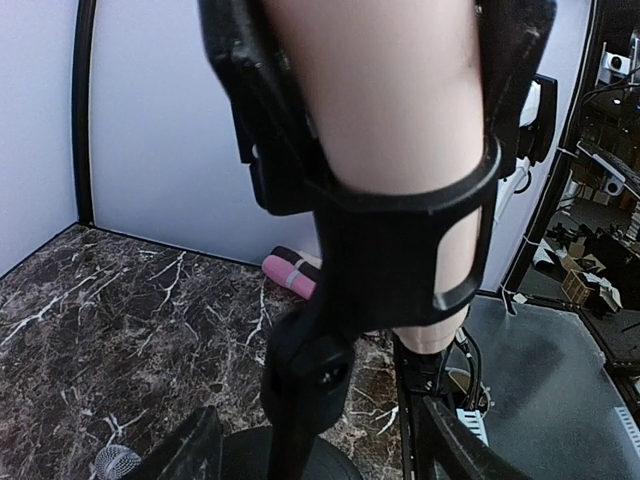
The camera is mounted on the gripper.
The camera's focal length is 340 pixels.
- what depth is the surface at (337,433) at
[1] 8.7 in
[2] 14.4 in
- 2
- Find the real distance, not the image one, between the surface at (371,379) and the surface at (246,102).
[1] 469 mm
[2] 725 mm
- 1
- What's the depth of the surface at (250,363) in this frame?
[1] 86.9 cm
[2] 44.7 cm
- 2
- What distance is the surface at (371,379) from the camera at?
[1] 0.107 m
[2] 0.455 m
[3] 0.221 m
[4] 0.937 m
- 2
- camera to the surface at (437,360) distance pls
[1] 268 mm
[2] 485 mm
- 2
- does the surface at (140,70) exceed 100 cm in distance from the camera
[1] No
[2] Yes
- 1
